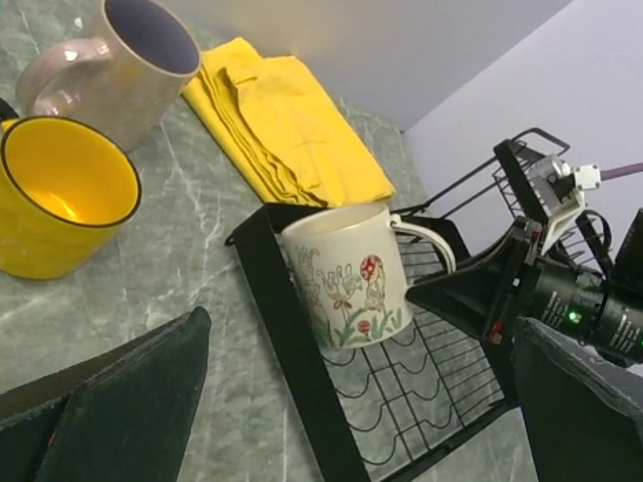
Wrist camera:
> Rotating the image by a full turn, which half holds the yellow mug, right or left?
left
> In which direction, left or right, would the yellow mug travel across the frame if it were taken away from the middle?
left
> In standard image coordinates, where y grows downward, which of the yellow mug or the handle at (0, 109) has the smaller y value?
the handle
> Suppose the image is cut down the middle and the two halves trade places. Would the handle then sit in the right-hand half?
yes
